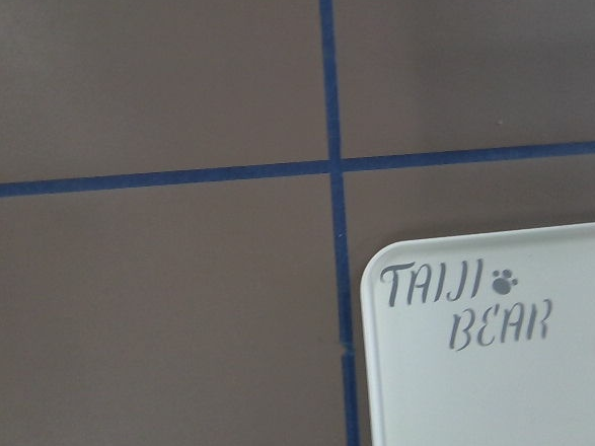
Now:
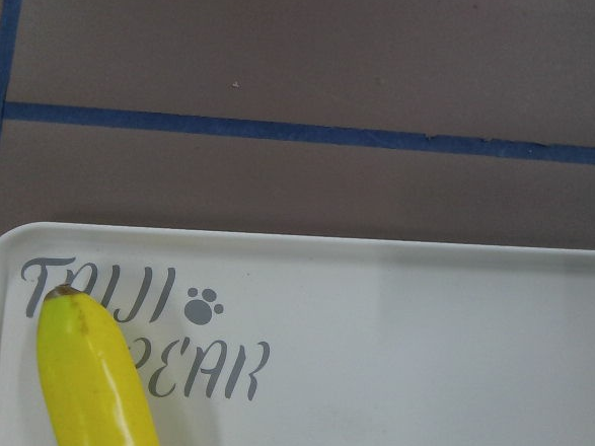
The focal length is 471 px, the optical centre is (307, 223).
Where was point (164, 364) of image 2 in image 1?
[485, 324]
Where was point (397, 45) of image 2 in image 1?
out of view
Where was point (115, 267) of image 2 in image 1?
[442, 264]
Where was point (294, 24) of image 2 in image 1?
[533, 71]
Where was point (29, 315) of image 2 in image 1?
[392, 305]
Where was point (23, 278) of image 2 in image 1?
[383, 281]
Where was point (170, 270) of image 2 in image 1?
[479, 260]
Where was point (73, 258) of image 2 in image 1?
[413, 263]
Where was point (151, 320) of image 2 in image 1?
[472, 296]
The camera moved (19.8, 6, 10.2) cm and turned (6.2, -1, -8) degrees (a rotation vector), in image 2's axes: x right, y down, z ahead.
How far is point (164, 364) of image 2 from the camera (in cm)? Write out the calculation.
Same point in image 1: (485, 324)
Lens distortion: small
Corrected for the turn = (485, 324) rotated by (-6.2, 1, 8) degrees = (480, 405)
Disparity in x = 480 - 164 = 316 px
Pixels from centre = 480 - 307 = 173 px
Depth = (focal length * move right - pixels from centre * move ahead) / disparity = (471 * 19.8 - 173 * 10.2) / 316 = (9325.8 - 1764.6) / 316 = 7561.2 / 316 = 23.9 cm
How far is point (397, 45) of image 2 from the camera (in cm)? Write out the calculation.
Same point in image 1: out of view, so can't triangulate
Depth ~ 26.4 cm
